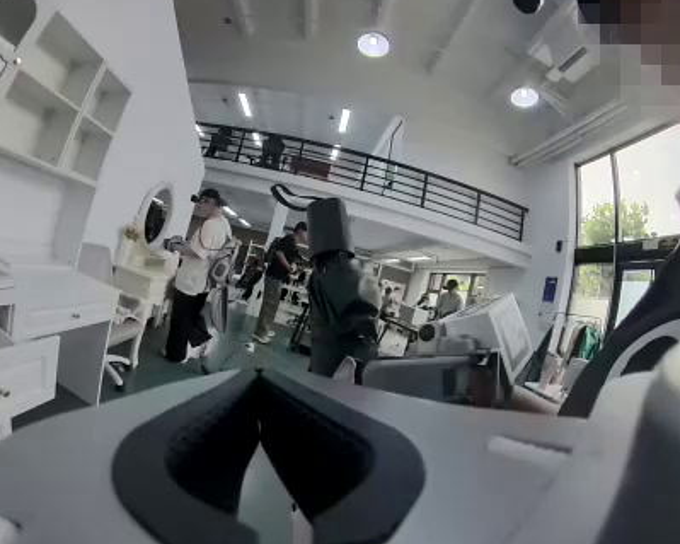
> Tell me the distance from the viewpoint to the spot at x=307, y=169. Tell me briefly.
Depth: 5.32 m.
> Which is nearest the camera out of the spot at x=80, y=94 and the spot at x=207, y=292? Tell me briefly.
Looks like the spot at x=80, y=94.
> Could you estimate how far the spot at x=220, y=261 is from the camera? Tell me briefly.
Depth: 2.17 m.
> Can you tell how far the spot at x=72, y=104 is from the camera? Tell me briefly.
About 0.63 m from the camera.
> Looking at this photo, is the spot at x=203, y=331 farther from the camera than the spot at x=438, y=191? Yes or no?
No.
